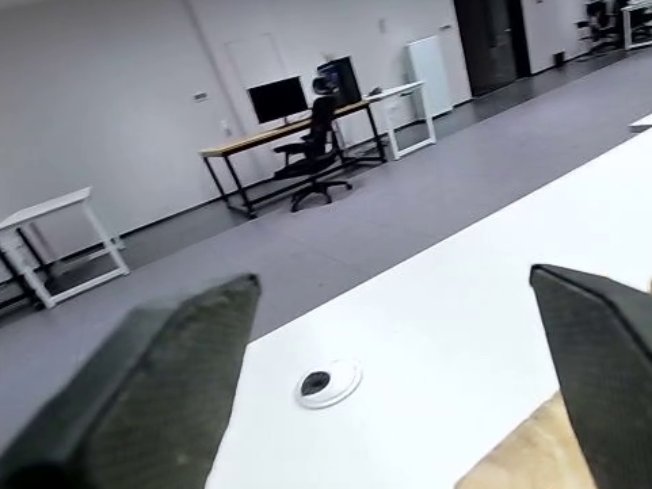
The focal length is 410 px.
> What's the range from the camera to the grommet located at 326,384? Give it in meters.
Roughly 0.350 m from the viewpoint.
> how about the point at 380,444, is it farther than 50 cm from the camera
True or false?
False.
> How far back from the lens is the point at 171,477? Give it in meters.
Looks like 0.063 m.
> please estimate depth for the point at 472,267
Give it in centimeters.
That's 45.5 cm.
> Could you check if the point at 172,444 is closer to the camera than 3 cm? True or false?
False.
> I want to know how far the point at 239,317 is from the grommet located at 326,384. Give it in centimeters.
The distance is about 28.2 cm.
